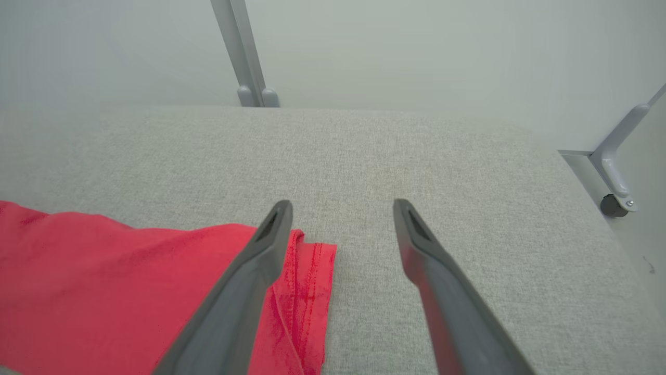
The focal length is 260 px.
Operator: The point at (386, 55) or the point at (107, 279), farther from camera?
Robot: the point at (386, 55)
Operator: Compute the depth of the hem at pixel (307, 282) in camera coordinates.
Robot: I'd estimate 18.8 centimetres.
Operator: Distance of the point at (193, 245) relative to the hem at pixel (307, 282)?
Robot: My estimate is 9.8 centimetres.
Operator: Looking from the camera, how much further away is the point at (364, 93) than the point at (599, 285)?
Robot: Roughly 44.7 centimetres farther from the camera.
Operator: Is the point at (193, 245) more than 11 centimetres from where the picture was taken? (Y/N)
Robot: Y.
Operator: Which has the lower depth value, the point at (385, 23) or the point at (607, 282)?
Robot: The point at (607, 282) is in front.
